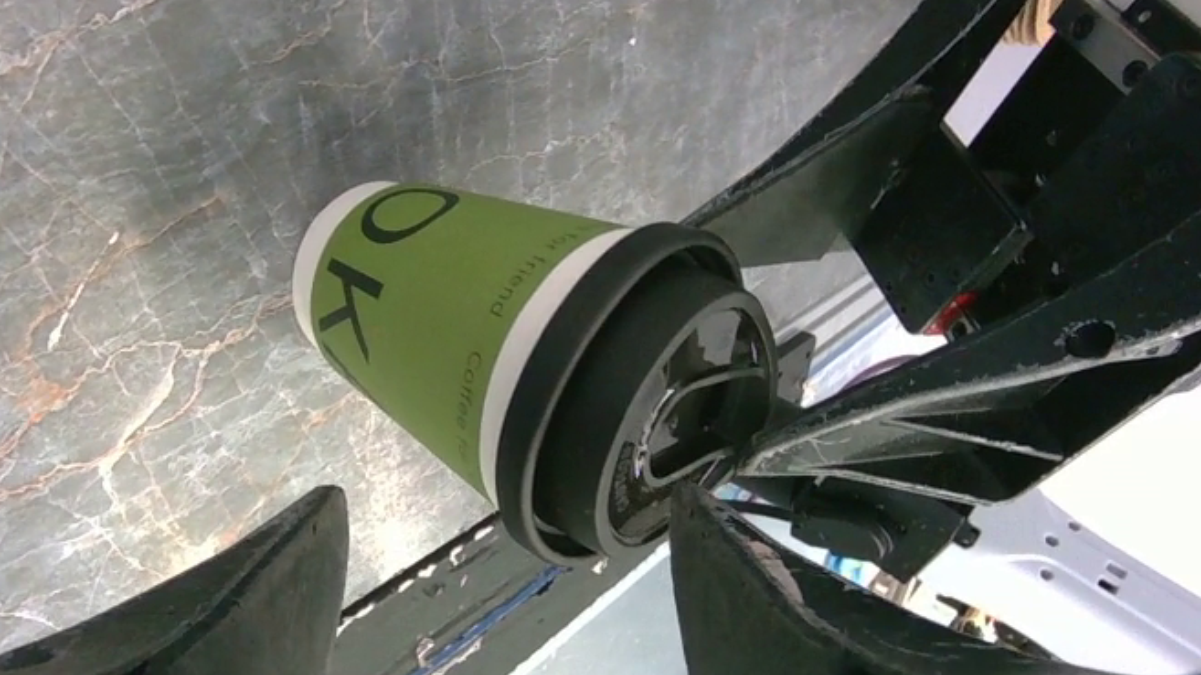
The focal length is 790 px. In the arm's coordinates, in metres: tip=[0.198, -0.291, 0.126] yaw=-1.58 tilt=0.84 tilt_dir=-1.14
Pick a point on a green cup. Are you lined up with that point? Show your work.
Green cup: pixel (467, 289)
Where the gripper would land, going straight down: (203, 311)
Offset right in the image ≈ 0.031 m
Offset up in the image ≈ 0.020 m
Image right, in the arm's axes = (cos(yaw), sin(yaw)) = (cos(-1.58), sin(-1.58)) = (-0.009, -1.000)
Image up, in the arm's axes = (-sin(yaw), cos(yaw)) = (1.000, -0.009)
Move = offset right · image right + offset up · image up = 0.031 · (-0.009, -1.000) + 0.020 · (1.000, -0.009) = (0.020, -0.031) m
New position = tip + move = (0.198, -0.291) + (0.020, -0.031) = (0.218, -0.322) m
Distance to move = √(0.020² + (-0.031)²) = 0.037 m
Lined up (within 0.02 m)? 0.037 ≥ 0.02, so no
